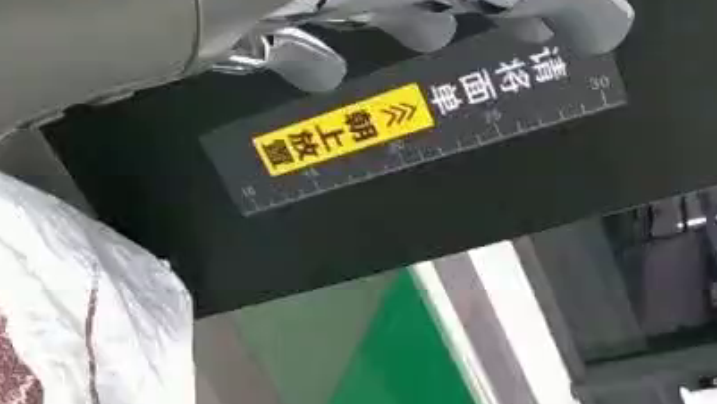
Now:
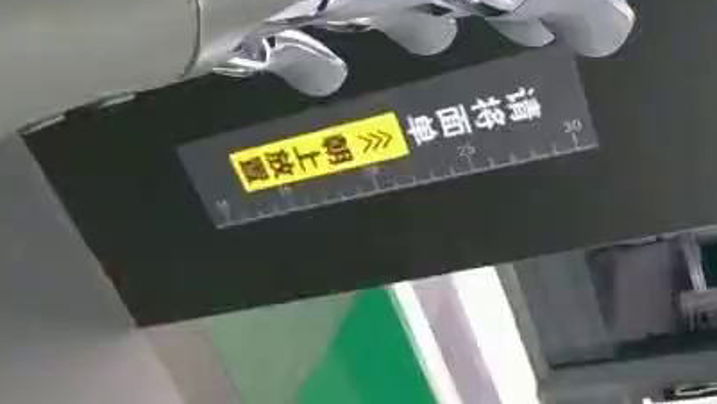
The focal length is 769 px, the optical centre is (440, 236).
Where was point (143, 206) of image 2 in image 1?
[169, 199]
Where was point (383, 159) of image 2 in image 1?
[408, 132]
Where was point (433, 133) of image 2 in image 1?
[457, 101]
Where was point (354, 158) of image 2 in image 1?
[379, 133]
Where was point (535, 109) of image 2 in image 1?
[560, 68]
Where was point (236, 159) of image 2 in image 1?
[260, 143]
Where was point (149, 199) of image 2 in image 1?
[174, 191]
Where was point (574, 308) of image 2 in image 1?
[604, 304]
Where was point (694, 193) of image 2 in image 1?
out of view
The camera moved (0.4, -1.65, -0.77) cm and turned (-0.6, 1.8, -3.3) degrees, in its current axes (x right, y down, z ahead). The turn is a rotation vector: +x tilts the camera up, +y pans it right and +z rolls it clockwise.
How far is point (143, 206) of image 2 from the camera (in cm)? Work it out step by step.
Same point in image 1: (169, 199)
Lens distortion: small
Corrected for the turn = (169, 199) rotated by (0.6, -1.8, 3.3) degrees = (144, 174)
Disparity in y = 174 - 206 = -32 px
Pixels from centre = 174 - 236 = -62 px
Depth = (focal length · move down - pixels from centre · move ahead) / disparity = (769 · (-1.65) - (-62) · (-0.77)) / (-32) = (-1268.85 - 47.74) / (-32) = -1316.59 / (-32) = 41.1 cm
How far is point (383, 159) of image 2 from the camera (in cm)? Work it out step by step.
Same point in image 1: (408, 132)
Lens distortion: small
Corrected for the turn = (408, 132) rotated by (0.6, -1.8, 3.3) degrees = (390, 121)
Disparity in y = 121 - 159 = -38 px
Pixels from centre = 121 - 236 = -115 px
Depth = (focal length · move down - pixels from centre · move ahead) / disparity = (769 · (-1.65) - (-115) · (-0.77)) / (-38) = (-1268.85 - 88.55) / (-38) = -1357.4 / (-38) = 35.7 cm
